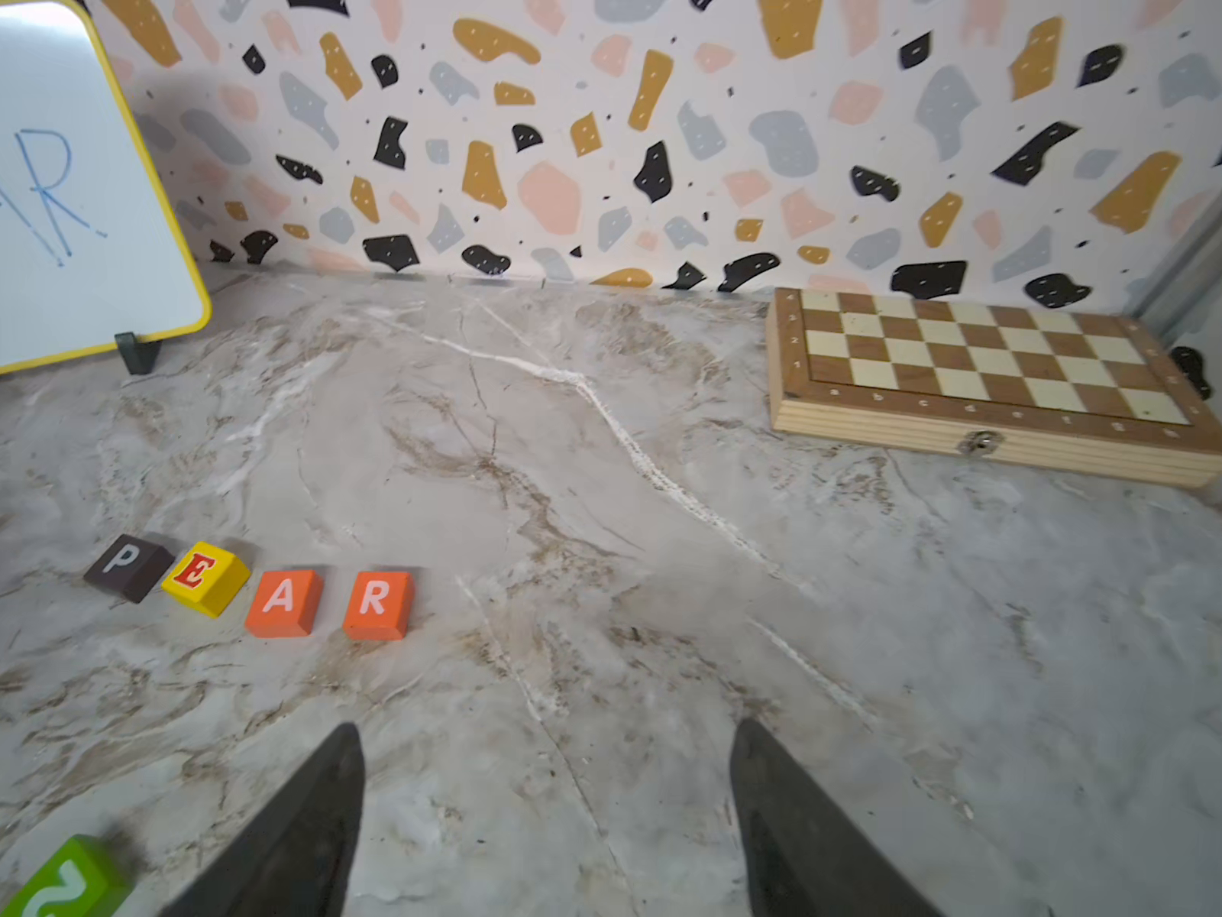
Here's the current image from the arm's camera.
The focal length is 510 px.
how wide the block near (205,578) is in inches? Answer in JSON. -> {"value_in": 1.3}
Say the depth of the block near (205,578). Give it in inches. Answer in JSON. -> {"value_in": 11.0}
